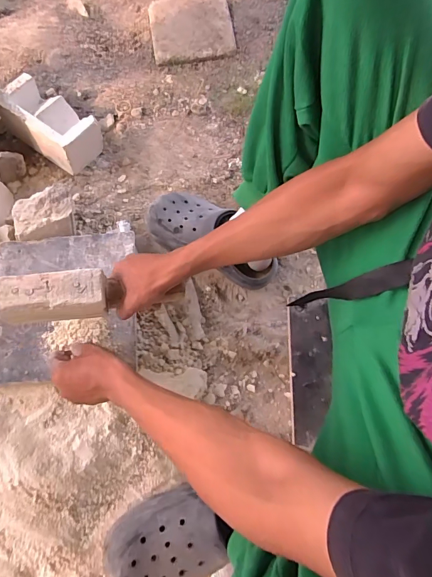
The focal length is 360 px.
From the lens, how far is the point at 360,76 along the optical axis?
0.350m

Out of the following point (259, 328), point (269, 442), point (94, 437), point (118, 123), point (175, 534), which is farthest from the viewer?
point (118, 123)

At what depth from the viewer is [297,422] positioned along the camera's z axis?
0.547 m

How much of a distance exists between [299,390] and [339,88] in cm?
40.2

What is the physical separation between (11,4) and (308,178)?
1261 mm

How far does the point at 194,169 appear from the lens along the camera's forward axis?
77.8 centimetres

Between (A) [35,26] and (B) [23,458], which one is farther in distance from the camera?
(A) [35,26]

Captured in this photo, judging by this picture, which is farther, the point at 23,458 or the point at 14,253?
the point at 14,253

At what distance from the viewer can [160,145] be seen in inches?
31.04

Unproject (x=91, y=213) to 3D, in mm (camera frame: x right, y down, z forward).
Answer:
(-263, -160, 733)

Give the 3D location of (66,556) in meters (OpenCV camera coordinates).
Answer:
(-0.204, 0.355, 0.521)

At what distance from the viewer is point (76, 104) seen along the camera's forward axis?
2.613 ft

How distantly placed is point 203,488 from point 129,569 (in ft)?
0.851

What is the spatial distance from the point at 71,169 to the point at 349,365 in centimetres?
64.2

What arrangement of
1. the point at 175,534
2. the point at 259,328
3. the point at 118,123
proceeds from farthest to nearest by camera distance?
the point at 118,123 > the point at 259,328 > the point at 175,534

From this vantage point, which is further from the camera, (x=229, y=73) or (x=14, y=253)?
(x=229, y=73)

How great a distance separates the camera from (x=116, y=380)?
453 millimetres

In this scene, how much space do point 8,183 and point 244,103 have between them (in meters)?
0.555

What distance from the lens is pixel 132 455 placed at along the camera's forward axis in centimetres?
58.5

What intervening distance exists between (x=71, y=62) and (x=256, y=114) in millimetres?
633

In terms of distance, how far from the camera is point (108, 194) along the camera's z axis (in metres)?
0.755

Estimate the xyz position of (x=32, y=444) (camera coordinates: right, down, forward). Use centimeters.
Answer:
(-27.3, 22.6, 54.9)

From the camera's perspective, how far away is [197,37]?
0.818m
